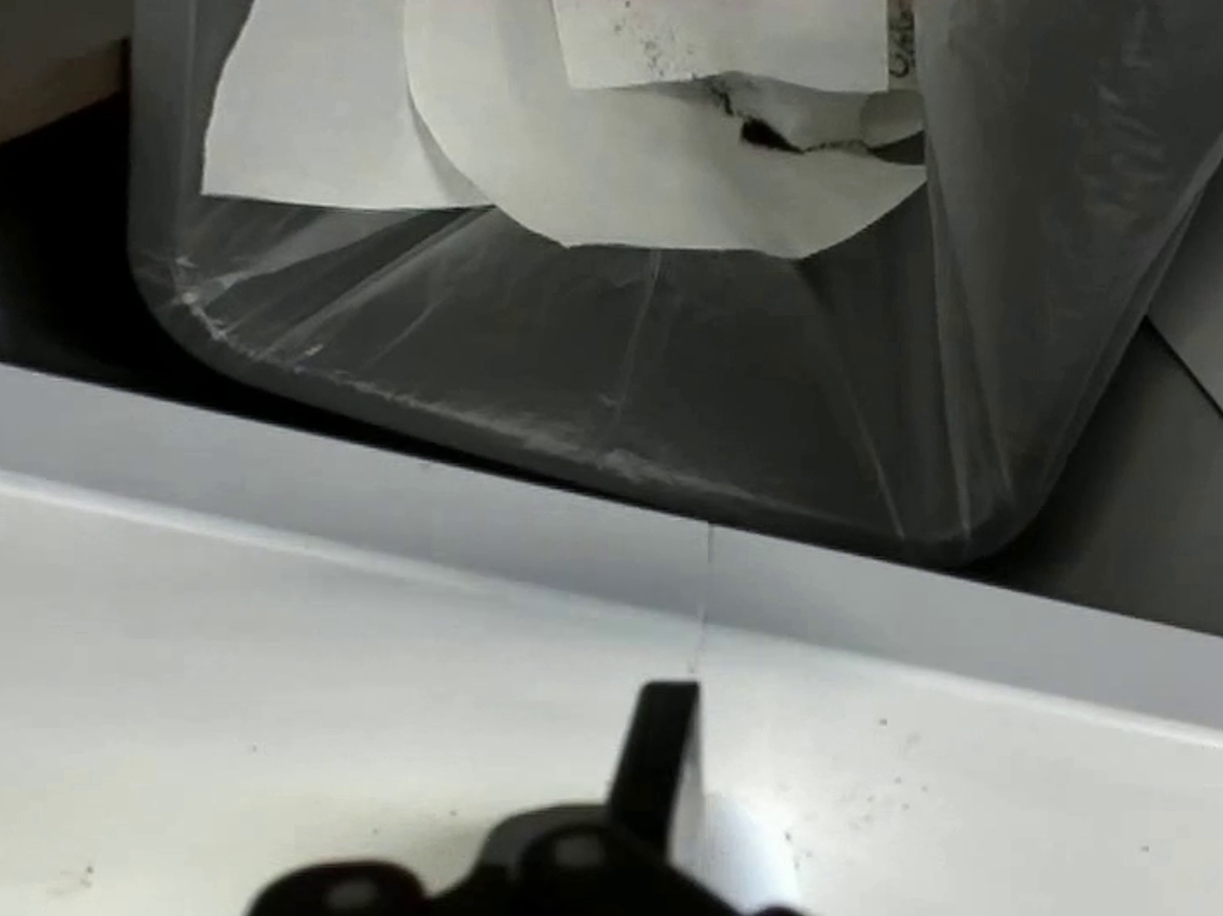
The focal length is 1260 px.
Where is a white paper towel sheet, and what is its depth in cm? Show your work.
Position in the image: (786, 50)
Endpoints: (560, 38), (887, 38)
Apparent span = 887 − 560 = 327 px
Actual span ≈ 16.3 cm
Depth = focal length × actual span ÷ apparent span = 1260 × 16.3 ÷ 327 = 62.8 cm
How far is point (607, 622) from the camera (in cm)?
22.0
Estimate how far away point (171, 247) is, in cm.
48.1
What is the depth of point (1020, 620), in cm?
24.8
